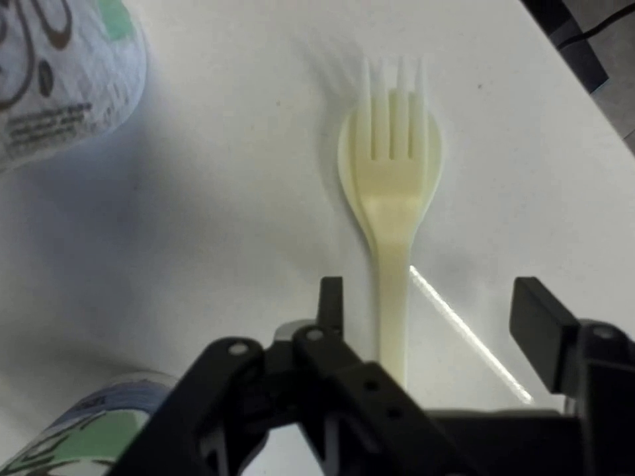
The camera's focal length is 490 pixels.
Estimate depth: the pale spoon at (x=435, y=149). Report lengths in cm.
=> Close to 16.8 centimeters.
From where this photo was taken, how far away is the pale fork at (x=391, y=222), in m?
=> Depth: 0.171 meters.
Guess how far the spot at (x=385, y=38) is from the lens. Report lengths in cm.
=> The depth is 16.1 centimeters.
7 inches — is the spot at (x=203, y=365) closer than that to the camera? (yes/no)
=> Yes.
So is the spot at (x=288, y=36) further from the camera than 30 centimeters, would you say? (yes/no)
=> No.
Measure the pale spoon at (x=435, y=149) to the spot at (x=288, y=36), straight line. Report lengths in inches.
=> Around 2.5 inches, point to point.
